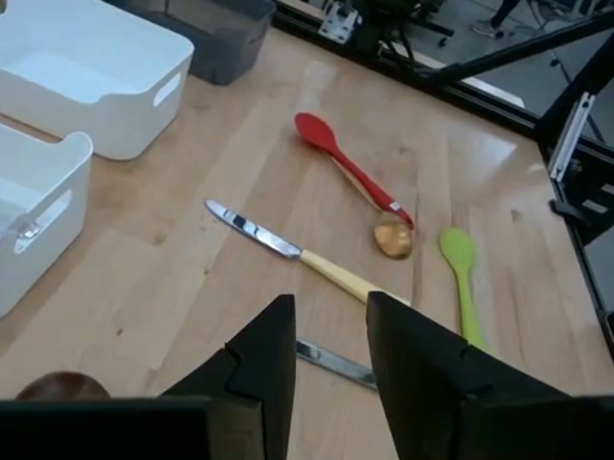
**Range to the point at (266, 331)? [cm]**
around 8 centimetres

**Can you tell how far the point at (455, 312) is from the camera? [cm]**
around 41 centimetres

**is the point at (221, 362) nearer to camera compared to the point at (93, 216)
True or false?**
true

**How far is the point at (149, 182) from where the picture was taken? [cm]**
around 39 centimetres

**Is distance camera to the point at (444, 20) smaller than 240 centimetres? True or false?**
false

